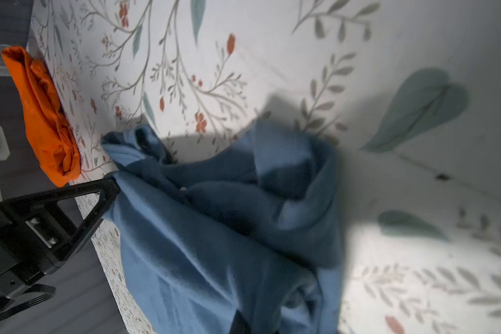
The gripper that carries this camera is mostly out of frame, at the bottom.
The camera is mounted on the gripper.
Which way, up or down in its own camera frame, should the end effector shift to point directly at the blue cloth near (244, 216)? Return JSON.
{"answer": "up"}
From the tips of the fingers, how far forward along the approach axis is the blue cloth, in centimetres? Return JSON.
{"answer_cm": 4.4}
Give the lateral move that would center the gripper on the blue cloth. [centimetres] Return JSON. Count left as positive.
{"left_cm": 0.5}
